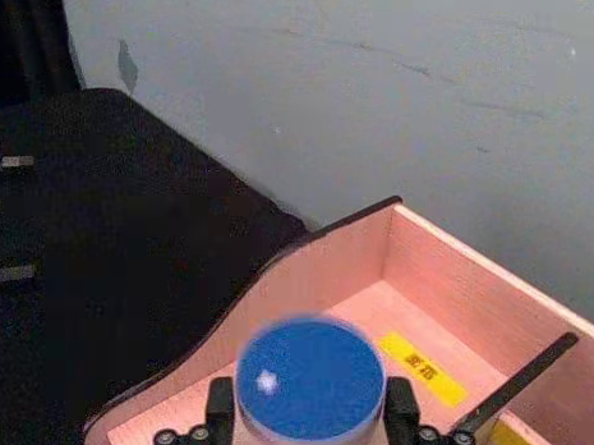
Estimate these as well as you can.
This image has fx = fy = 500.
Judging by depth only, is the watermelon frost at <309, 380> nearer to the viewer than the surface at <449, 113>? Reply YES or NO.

YES.

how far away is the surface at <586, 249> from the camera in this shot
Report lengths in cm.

Approximately 28.1 centimetres.

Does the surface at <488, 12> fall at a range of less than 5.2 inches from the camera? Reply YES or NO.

NO.

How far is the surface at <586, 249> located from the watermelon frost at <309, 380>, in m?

Approximately 0.208 metres.

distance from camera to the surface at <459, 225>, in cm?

Approximately 34.7 centimetres.

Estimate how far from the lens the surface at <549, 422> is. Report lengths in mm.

Approximately 236 millimetres.

